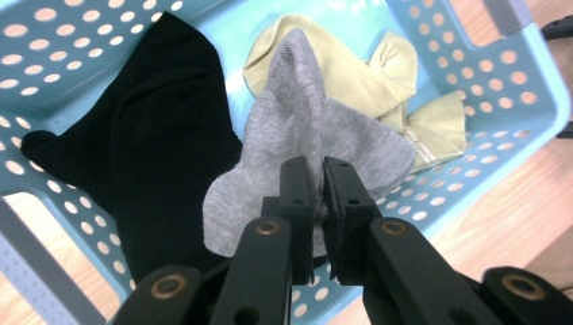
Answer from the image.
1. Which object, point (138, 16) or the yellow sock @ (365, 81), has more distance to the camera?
yellow sock @ (365, 81)
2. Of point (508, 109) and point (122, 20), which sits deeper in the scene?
point (508, 109)
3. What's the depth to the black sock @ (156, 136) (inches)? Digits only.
7.7
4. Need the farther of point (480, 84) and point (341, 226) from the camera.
point (480, 84)
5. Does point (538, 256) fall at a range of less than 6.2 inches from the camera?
no
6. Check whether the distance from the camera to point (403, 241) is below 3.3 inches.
yes
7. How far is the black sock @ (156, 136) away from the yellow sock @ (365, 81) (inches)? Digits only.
6.2
